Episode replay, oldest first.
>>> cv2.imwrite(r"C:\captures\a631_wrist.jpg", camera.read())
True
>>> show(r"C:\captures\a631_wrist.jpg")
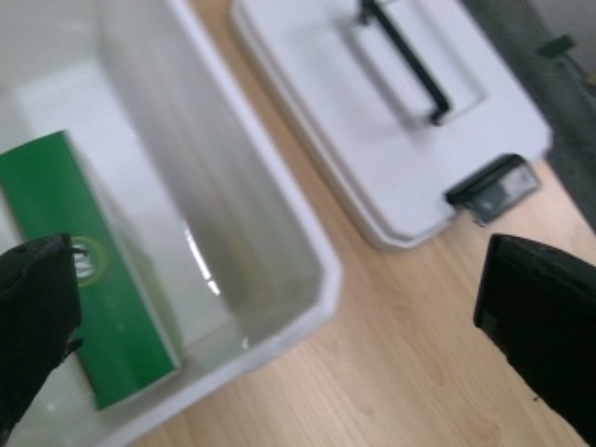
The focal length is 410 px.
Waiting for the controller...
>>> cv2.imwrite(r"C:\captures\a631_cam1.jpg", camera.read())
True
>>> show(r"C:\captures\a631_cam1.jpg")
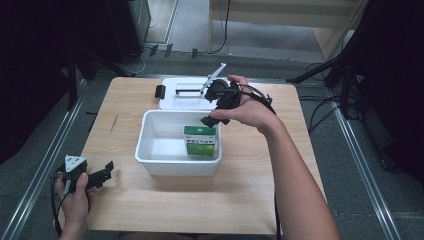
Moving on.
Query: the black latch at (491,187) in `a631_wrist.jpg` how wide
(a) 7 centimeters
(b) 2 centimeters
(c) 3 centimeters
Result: (c)
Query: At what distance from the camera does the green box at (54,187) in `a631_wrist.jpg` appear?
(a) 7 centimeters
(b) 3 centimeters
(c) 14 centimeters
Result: (c)
